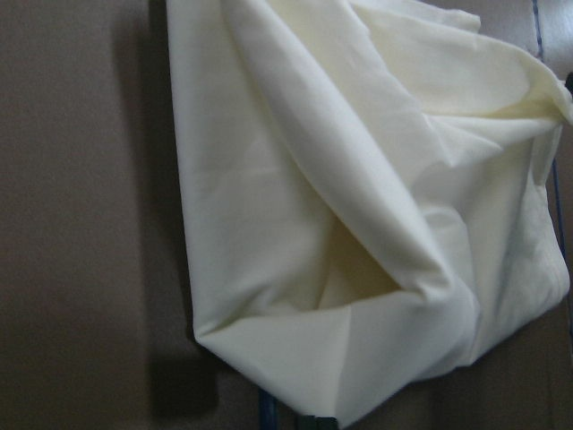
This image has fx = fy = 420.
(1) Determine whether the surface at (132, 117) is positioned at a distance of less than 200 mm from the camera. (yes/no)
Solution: Yes
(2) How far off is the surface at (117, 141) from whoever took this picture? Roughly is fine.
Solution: About 16 cm
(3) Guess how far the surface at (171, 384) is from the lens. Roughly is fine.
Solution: About 16 cm
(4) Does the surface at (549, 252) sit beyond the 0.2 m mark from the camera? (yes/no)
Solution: Yes
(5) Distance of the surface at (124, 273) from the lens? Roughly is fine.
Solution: About 16 cm
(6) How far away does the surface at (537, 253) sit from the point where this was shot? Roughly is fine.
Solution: About 32 cm
